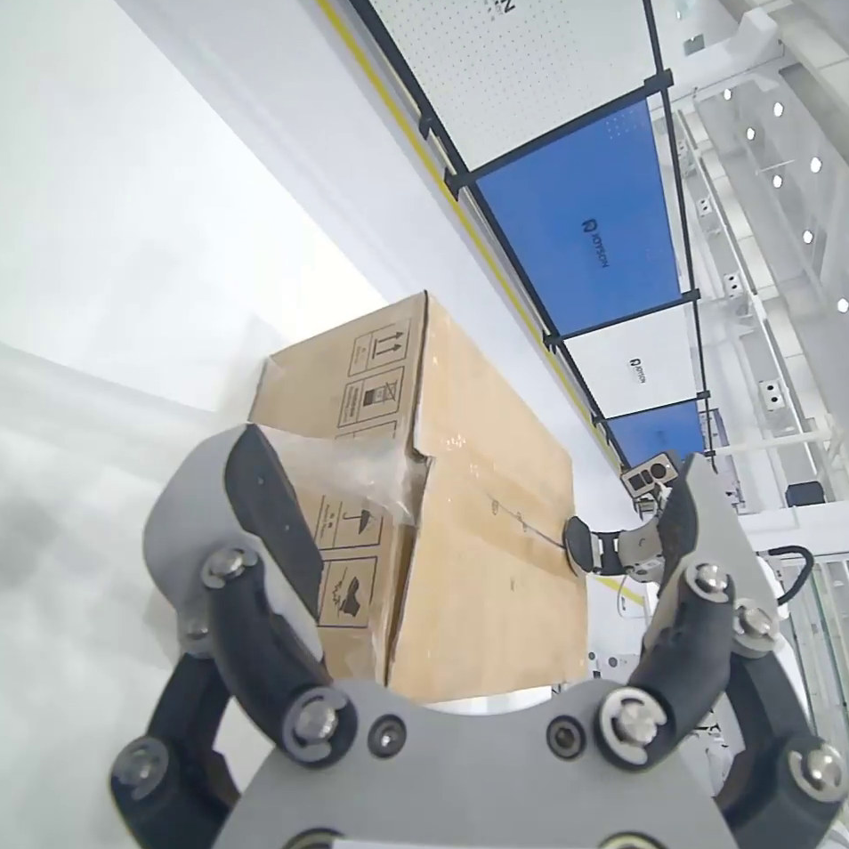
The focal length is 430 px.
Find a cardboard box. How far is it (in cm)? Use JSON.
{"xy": [469, 602], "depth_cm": 25.2}
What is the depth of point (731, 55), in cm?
509.3
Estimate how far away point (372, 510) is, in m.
0.223
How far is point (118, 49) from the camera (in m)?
0.281
